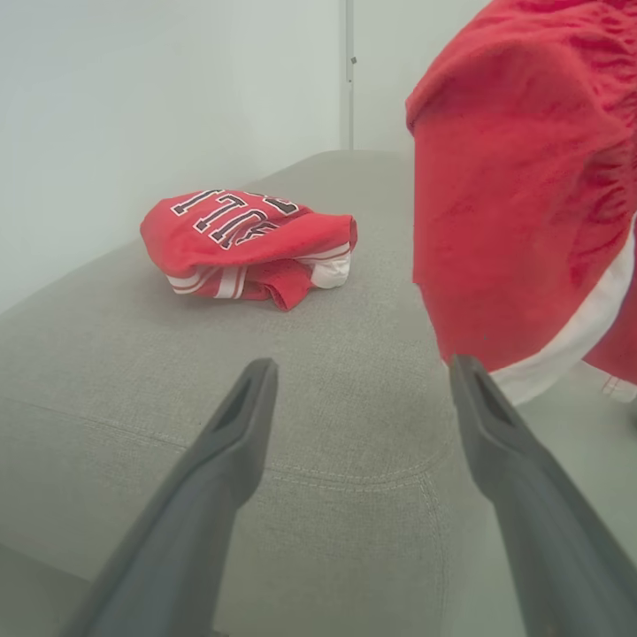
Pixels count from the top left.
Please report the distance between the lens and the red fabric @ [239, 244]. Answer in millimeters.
407mm
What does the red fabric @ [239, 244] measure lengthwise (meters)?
0.190m
